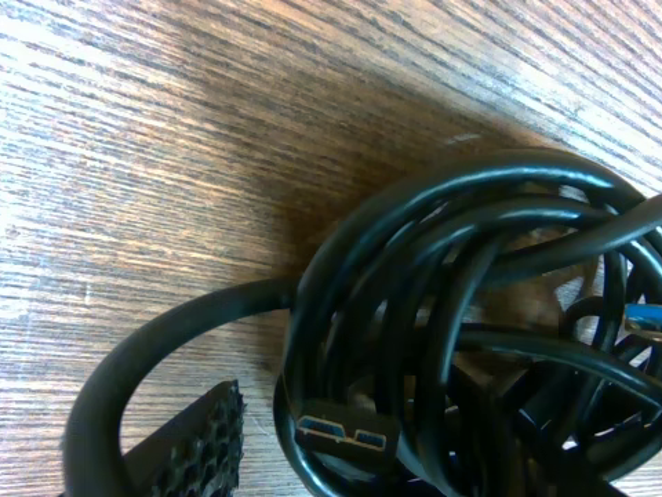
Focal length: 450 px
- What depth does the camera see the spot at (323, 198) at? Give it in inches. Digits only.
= 3.8
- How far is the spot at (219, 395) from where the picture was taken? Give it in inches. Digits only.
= 3.4
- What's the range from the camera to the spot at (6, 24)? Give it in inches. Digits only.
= 2.7
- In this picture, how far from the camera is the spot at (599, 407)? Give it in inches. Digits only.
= 4.6
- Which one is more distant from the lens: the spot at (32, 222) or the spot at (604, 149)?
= spot at (604, 149)
